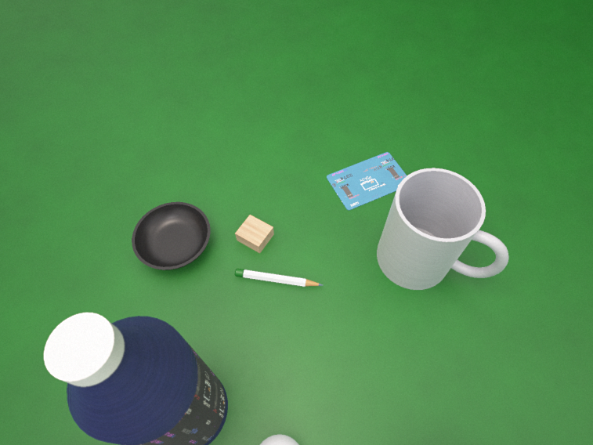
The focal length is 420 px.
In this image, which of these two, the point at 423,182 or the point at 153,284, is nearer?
the point at 423,182

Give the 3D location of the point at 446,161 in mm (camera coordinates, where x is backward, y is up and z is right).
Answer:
(-501, 73, 180)

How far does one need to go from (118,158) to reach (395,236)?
34.7cm

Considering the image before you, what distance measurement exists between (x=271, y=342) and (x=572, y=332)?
11.17 inches

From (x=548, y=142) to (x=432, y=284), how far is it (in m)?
0.261

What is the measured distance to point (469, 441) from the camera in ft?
1.138

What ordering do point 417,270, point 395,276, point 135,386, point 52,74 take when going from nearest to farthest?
1. point 135,386
2. point 417,270
3. point 395,276
4. point 52,74

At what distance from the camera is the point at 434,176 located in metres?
0.375

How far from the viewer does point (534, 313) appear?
1.323ft

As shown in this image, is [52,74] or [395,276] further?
[52,74]

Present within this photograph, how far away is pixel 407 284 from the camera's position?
409mm

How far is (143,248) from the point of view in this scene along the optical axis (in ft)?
1.419

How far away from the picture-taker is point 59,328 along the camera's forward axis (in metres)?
0.188

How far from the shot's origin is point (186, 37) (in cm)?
62.9

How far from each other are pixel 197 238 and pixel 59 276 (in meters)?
0.144

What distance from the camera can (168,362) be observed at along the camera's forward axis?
0.226 metres

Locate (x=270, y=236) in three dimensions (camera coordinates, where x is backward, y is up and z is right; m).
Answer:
(-0.444, -0.015, -0.028)

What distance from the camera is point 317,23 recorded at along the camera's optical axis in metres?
0.644

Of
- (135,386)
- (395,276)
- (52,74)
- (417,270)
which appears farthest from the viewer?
(52,74)

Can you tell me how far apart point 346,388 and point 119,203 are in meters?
0.316

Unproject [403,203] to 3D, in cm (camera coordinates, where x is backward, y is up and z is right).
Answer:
(-40.3, 1.8, 10.4)

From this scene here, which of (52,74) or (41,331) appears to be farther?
(52,74)

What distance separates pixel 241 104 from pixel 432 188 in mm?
287
